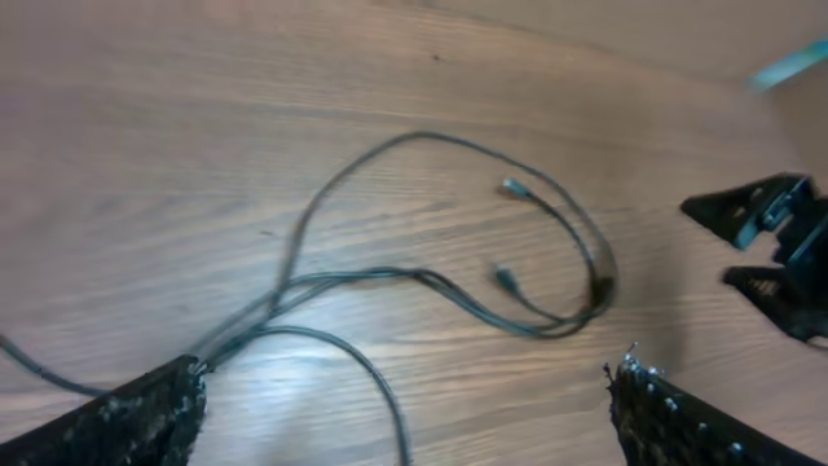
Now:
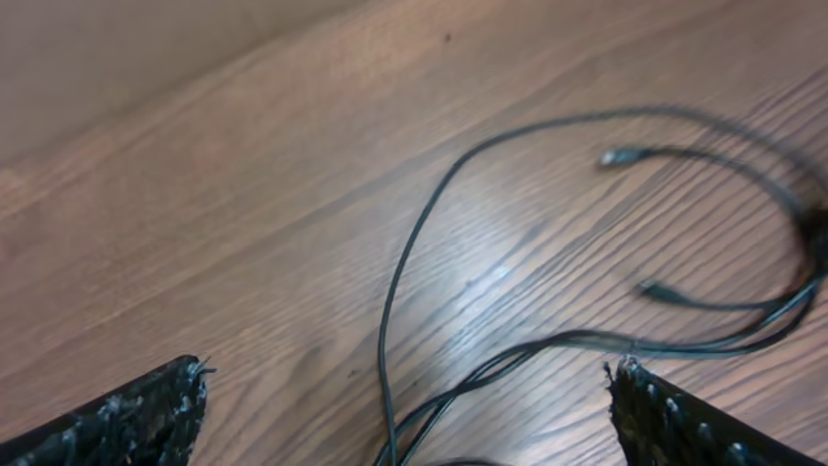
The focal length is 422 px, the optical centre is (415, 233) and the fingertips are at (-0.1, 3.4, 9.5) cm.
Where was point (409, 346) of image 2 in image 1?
[322, 235]
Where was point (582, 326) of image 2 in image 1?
[448, 281]
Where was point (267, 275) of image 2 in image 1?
[226, 128]
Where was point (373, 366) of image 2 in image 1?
[284, 236]
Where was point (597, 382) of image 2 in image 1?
[443, 321]
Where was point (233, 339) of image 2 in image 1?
[171, 159]
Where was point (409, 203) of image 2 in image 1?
[361, 141]
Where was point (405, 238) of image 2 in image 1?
[348, 162]
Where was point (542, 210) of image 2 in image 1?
[451, 195]
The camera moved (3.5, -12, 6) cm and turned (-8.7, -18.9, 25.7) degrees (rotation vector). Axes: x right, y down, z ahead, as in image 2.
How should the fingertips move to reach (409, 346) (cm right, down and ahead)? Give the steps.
Same point in image 1: (322, 235)
Lens distortion: small
With the camera's turn undone = (322, 235) rotated by (8.7, 18.9, -25.7) degrees = (454, 182)
Disparity in y = 182 - 346 = -164 px
Pixels from centre = 182 - 233 = -51 px
Depth = (focal length * move down - pixels from centre * move ahead) / disparity = (422 * (-12) - (-51) * 6) / (-164) = (-5064 - (-306)) / (-164) = -4758 / (-164) = 29.0 cm
Right of the camera = (x - centre x) * depth / focal length = (409 - 415) * 29.0 / 422 = -0.4 cm
Down from the camera = (y - centre y) * depth / focal length = (346 - 233) * 29.0 / 422 = 7.8 cm
Offset = (right, down, depth) - fingertips = (-0.4, 7.8, 29.0) - (-0.1, 3.4, 9.5) = (-0.3, 4.4, 19.5) cm
Is that point where the fingertips would close? no
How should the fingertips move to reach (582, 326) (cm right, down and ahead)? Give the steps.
Same point in image 1: (448, 281)
Lens distortion: small
With the camera's turn undone = (448, 281) rotated by (8.7, 18.9, -25.7) degrees = (597, 166)
Disparity in y = 166 - 326 = -160 px
Pixels from centre = 166 - 233 = -67 px
Depth = (focal length * move down - pixels from centre * move ahead) / disparity = (422 * (-12) - (-67) * 6) / (-160) = (-5064 - (-402)) / (-160) = -4662 / (-160) = 29.1 cm
Right of the camera = (x - centre x) * depth / focal length = (582 - 415) * 29.1 / 422 = 11.5 cm
Down from the camera = (y - centre y) * depth / focal length = (326 - 233) * 29.1 / 422 = 6.4 cm
Offset = (right, down, depth) - fingertips = (11.5, 6.4, 29.1) - (-0.1, 3.4, 9.5) = (11.6, 3.0, 19.6) cm
Is that point where the fingertips would close? no
